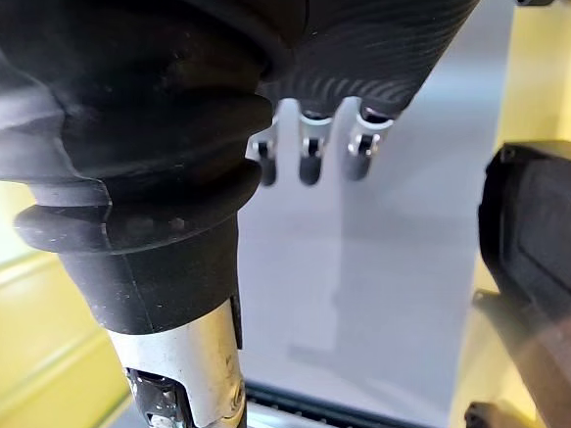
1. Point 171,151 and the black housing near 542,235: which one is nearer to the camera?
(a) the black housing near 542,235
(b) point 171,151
b
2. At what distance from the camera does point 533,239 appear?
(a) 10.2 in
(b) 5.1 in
b
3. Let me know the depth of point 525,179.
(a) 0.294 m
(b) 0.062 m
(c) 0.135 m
c
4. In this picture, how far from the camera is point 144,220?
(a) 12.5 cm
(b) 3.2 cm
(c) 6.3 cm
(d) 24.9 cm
c
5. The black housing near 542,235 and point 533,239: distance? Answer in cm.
0.5 cm
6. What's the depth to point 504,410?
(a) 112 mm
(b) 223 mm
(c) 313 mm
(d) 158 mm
d
